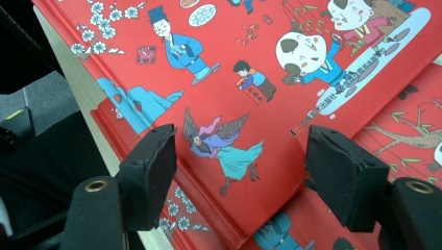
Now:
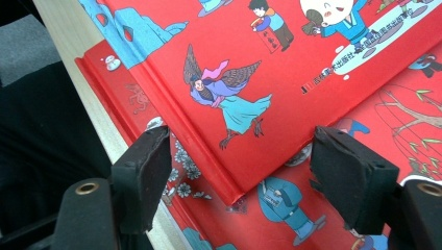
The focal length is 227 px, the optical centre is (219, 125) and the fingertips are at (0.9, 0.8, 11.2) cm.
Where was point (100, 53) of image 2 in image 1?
[111, 104]
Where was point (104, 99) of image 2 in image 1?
[114, 144]
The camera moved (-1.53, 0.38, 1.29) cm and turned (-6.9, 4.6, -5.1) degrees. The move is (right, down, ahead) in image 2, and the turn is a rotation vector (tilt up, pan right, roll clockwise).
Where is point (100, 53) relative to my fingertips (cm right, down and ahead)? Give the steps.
Same point in image 1: (111, 104)
Lens distortion: small
With the camera's turn undone = (111, 104) rotated by (6.9, -4.6, 5.1) degrees = (89, 63)
Disparity in x = 89 - 100 = -11 px
Pixels from centre = 89 - 219 = -130 px
Depth = (focal length * move right - pixels from centre * move ahead) / disparity = (227 * (-1.53) - (-130) * 1.29) / (-11) = (-347.31 - (-167.7)) / (-11) = -179.61 / (-11) = 16.3 cm
Right of the camera ≈ -8.7 cm
Down from the camera ≈ -5.2 cm
From the fingertips = (right, down, depth) - fingertips = (-8.7, -5.2, 16.3) - (0.9, 0.8, 11.2) = (-9.6, -6.0, 5.1) cm
Is that point where the fingertips would close? no
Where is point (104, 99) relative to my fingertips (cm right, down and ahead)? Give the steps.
Same point in image 1: (114, 144)
Lens distortion: small
With the camera's turn undone = (114, 144) rotated by (6.9, -4.6, 5.1) degrees = (91, 106)
Disparity in x = 91 - 104 = -13 px
Pixels from centre = 91 - 219 = -128 px
Depth = (focal length * move right - pixels from centre * move ahead) / disparity = (227 * (-1.53) - (-128) * 1.29) / (-13) = (-347.31 - (-165.12)) / (-13) = -182.19 / (-13) = 14.0 cm
Right of the camera = (x - centre x) * depth / focal length = (104 - 219) * 14.0 / 227 = -7.1 cm
Down from the camera = (y - centre y) * depth / focal length = (99 - 125) * 14.0 / 227 = -1.6 cm
From the fingertips = (right, down, depth) - fingertips = (-7.1, -1.6, 14.0) - (0.9, 0.8, 11.2) = (-8.0, -2.4, 2.8) cm
Is that point where the fingertips would close? no
